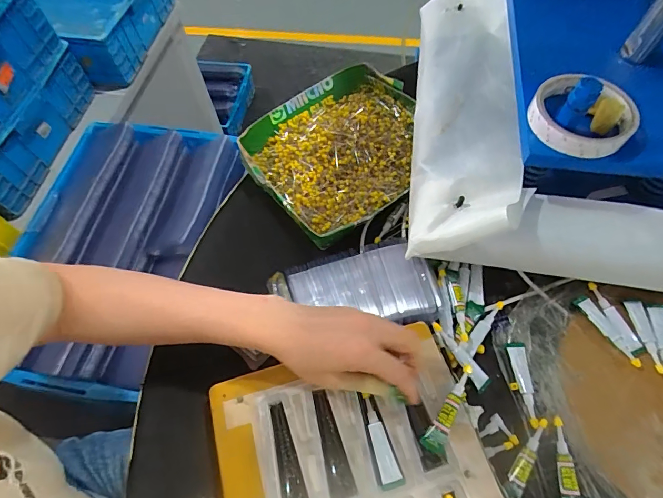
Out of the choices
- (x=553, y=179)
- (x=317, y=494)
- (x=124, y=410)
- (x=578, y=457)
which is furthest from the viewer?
(x=124, y=410)

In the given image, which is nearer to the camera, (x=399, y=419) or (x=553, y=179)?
(x=399, y=419)

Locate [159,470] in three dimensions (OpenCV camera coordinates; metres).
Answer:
(-0.163, 0.210, 0.372)

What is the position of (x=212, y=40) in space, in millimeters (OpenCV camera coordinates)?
(-444, -776, 1467)

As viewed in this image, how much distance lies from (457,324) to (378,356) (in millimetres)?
153

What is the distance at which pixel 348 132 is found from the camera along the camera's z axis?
0.516m

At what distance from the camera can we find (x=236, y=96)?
52.83 inches

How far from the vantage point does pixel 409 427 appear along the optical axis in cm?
35.9

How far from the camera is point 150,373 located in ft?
1.335

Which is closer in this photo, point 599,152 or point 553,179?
point 599,152

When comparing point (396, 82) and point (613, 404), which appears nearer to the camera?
point (613, 404)

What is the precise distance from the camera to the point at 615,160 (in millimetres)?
358

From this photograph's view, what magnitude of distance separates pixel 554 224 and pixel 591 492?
0.818 feet

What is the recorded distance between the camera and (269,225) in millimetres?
533

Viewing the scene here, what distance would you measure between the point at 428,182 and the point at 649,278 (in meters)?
0.243

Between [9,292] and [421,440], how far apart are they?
1.132 ft

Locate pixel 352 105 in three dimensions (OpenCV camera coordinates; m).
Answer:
(0.029, -0.198, 0.543)

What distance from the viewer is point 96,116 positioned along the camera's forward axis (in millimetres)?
810

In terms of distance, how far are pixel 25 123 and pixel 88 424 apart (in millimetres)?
539

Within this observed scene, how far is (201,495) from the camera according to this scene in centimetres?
36.7

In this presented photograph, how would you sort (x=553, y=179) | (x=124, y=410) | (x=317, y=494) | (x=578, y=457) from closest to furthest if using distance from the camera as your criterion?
(x=317, y=494), (x=578, y=457), (x=553, y=179), (x=124, y=410)

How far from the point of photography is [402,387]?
316mm

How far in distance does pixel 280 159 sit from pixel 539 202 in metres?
0.305
